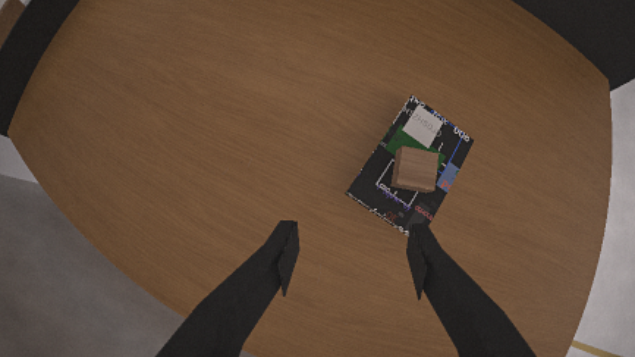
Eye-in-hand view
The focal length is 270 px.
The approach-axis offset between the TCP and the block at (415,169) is 8 inches.
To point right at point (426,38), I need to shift 5 inches right and 7 inches up.
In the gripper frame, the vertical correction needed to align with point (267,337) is 10 inches down.
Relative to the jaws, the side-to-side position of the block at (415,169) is 3 inches right.
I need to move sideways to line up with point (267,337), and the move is 5 inches left.
